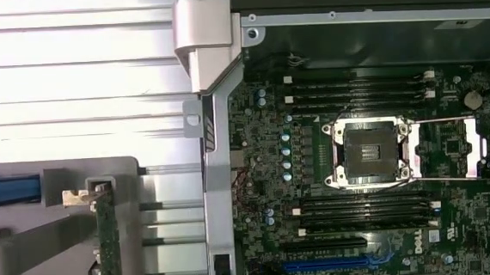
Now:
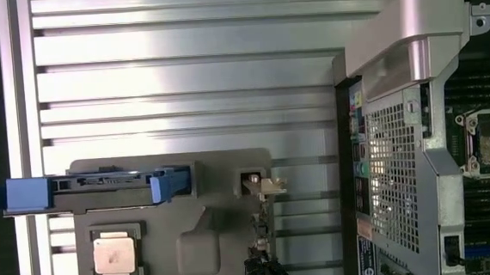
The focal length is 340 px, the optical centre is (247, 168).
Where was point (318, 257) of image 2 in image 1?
[187, 266]
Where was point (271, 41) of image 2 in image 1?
[139, 48]
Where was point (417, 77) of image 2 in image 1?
[193, 90]
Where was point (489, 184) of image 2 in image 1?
[358, 195]
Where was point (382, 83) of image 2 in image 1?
hidden
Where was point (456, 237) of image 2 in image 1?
[227, 256]
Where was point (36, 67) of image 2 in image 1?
out of view
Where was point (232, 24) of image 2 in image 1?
[100, 30]
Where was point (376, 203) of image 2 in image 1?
hidden
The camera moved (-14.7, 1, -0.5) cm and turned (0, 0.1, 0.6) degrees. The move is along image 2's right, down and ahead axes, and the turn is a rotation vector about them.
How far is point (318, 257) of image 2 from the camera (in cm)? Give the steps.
In image 1: (187, 266)
Lens distortion: small
Without the rotation = (187, 266) rotated by (0, -0.1, -0.6) degrees = (187, 267)
Parallax in x = 187 - 318 = -131 px
Pixels from centre = 187 - 247 = -60 px
Depth = (focal length * move right - pixels from centre * move ahead) / parallax = (340 * (-14.7) - (-60) * (-0.5)) / (-131) = (-4998 - 30) / (-131) = -5028 / (-131) = 38.4 cm
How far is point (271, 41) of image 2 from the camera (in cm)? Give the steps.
In image 1: (139, 48)
Lens distortion: small
Without the rotation = (139, 48) rotated by (0, -0.1, -0.6) degrees = (137, 49)
Parallax in x = 137 - 271 = -134 px
Pixels from centre = 137 - 247 = -110 px
Depth = (focal length * move right - pixels from centre * move ahead) / parallax = (340 * (-14.7) - (-110) * (-0.5)) / (-134) = (-4998 - 55) / (-134) = -5053 / (-134) = 37.7 cm
